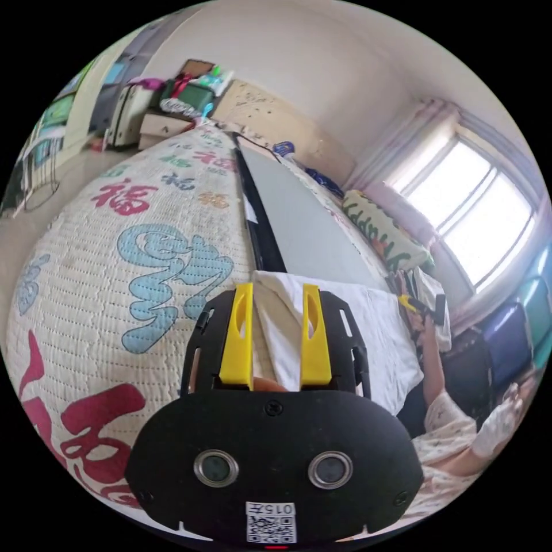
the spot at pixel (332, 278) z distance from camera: 0.48 meters
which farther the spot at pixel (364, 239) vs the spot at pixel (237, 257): The spot at pixel (364, 239)
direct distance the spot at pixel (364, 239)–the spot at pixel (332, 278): 1.32 meters
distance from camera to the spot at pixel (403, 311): 0.78 meters
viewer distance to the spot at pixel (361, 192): 1.90 meters
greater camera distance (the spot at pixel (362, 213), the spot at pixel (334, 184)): The spot at pixel (334, 184)
